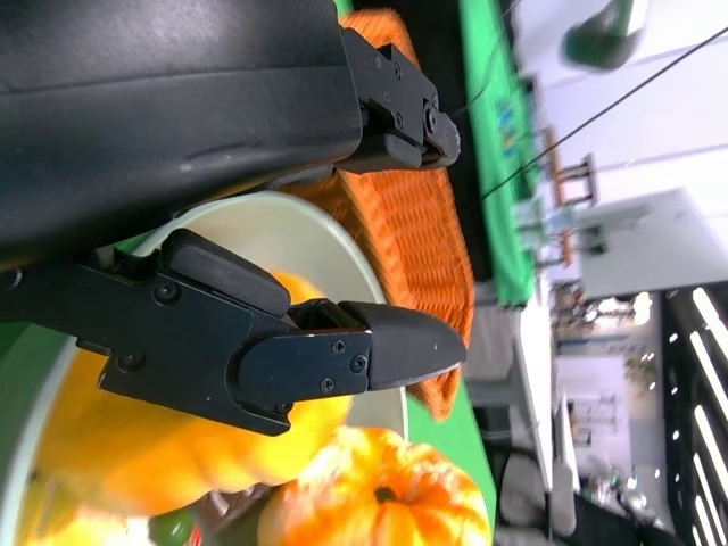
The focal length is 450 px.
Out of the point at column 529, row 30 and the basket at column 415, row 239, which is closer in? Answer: The nearer one is the basket at column 415, row 239.
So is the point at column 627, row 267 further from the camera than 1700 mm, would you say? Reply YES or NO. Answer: NO
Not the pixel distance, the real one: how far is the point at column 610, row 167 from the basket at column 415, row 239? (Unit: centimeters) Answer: Just about 173.9 cm.
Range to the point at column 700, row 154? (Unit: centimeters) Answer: That's 171.7 cm.
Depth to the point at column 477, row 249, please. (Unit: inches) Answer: Depth: 36.3 in.
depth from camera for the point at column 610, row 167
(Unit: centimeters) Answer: 184.6 cm, roughly.
